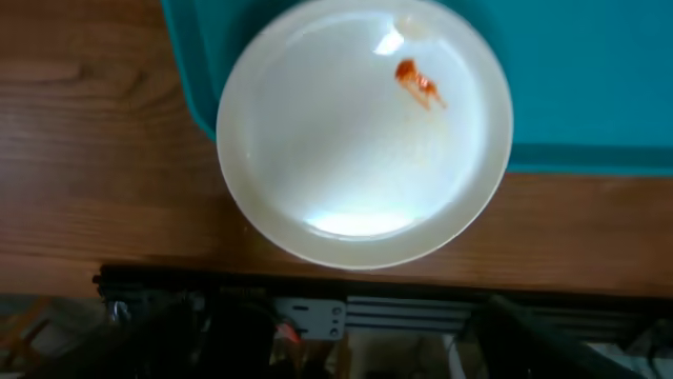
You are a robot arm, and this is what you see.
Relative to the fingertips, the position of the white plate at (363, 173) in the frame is higher.
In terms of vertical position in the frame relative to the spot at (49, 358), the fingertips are further up.
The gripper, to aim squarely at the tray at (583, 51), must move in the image up.
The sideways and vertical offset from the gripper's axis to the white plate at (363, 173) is 1.9 cm right and 3.0 cm down.
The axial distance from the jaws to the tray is 15.8 cm.
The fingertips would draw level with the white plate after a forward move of 16.7 cm.
